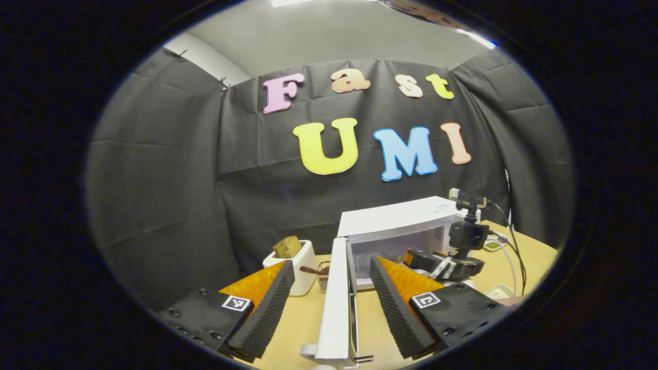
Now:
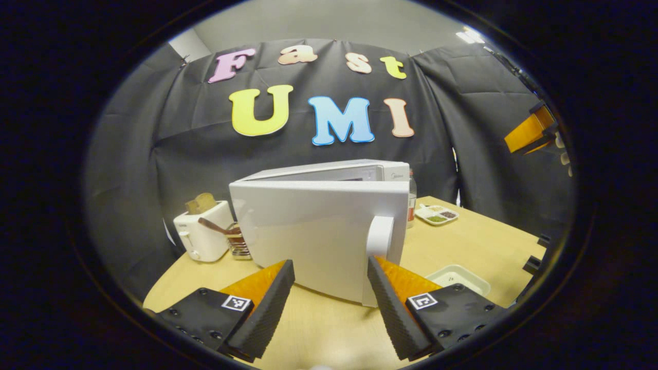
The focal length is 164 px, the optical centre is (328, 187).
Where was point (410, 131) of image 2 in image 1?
[467, 157]
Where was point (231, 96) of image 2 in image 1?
[295, 131]
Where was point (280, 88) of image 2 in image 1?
[344, 122]
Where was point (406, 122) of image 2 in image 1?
[463, 147]
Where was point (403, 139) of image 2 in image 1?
[462, 165]
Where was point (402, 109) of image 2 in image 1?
[458, 134]
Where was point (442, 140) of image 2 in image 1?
[495, 161]
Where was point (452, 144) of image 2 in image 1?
[504, 165]
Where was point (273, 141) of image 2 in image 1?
[345, 178]
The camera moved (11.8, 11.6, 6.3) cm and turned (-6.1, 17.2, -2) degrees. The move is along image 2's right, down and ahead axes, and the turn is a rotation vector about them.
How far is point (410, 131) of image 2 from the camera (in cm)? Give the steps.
Match in image 1: (467, 157)
Lens distortion: too large to triangulate
Estimated depth ≈ 92.1 cm
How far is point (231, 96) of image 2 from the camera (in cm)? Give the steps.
Match in image 1: (295, 131)
Lens distortion: too large to triangulate
Estimated depth ≈ 64.4 cm
